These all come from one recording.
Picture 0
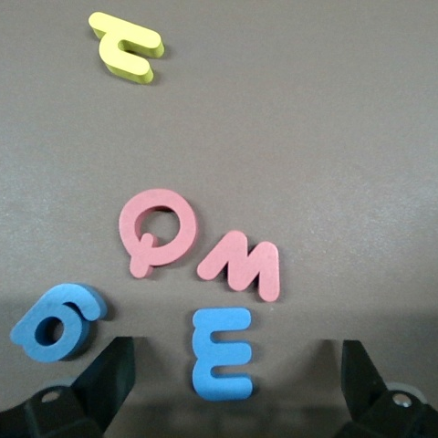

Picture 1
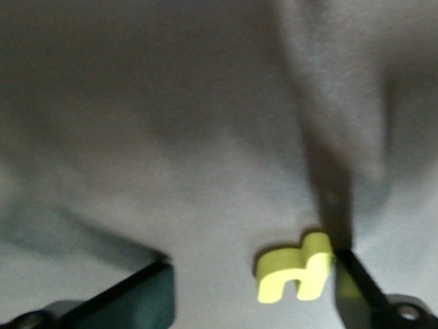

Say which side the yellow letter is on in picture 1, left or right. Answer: Right
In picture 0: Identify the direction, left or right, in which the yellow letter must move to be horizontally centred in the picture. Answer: Right
